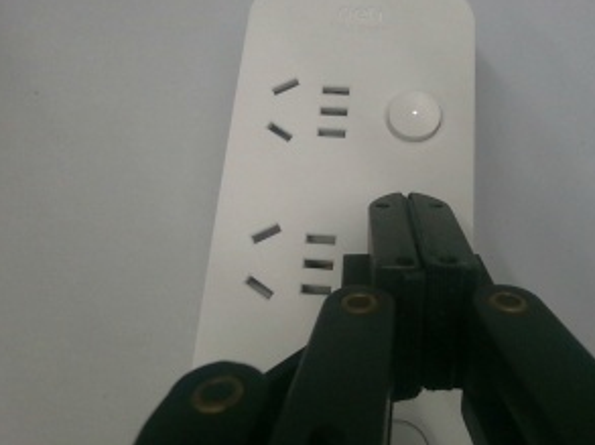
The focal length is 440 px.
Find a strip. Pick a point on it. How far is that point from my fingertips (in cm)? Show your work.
Where the fingertips would meet: pixel (391, 228), depth: about 11.2 cm
Strip: pixel (354, 51), depth: about 12.7 cm
Ahead = object depth - fingertip depth = 12.7 - 11.2 = 1.5 cm
Right of the fingertips: about -1.0 cm
Down from the fingertips: about -5.0 cm
Total distance = sqrt(ahead^2 + right^2 + down^2) = sqrt(1.5^2 + (-1.0)^2 + (-5.0)^2) = 5.3 cm
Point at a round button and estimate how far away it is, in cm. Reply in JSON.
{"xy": [415, 114], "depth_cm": 12.0}
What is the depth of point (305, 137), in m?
0.12
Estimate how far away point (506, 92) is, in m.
0.16
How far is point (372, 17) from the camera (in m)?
0.13
